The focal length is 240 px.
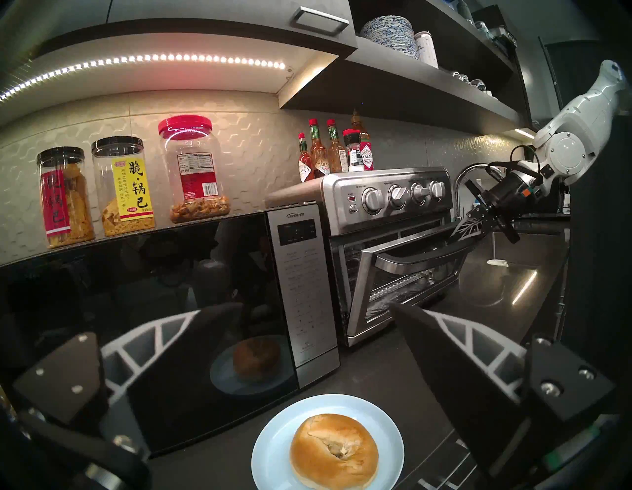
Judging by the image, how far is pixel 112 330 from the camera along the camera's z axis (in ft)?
0.765

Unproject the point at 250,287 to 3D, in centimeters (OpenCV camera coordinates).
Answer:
(-8.5, 6.0, 32.0)

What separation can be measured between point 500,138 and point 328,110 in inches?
70.17

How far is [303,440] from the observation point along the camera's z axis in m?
0.258

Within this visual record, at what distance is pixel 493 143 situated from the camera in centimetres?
163.5

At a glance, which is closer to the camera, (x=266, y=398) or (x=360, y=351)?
(x=266, y=398)

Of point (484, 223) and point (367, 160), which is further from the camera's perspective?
point (367, 160)

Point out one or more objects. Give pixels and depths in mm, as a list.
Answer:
- rack (398,286): 536 mm

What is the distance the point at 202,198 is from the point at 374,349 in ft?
1.556

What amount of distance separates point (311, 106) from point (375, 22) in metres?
0.351

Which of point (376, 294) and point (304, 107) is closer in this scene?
point (376, 294)

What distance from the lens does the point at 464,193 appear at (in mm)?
1349

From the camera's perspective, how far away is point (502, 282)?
0.653 metres

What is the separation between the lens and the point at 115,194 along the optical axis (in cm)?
36.8

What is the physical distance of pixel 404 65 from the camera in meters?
0.597

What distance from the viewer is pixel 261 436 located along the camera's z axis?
0.287m

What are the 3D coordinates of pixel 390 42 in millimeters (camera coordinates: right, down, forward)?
(241, -629, 659)

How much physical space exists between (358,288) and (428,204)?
27.2 cm
